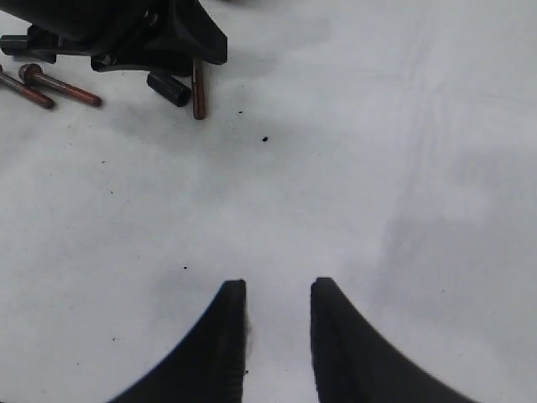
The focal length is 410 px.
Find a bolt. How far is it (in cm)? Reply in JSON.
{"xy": [30, 73], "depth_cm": 35.6}
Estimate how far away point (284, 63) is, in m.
0.349
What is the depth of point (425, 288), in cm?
28.9
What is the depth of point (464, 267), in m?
0.291
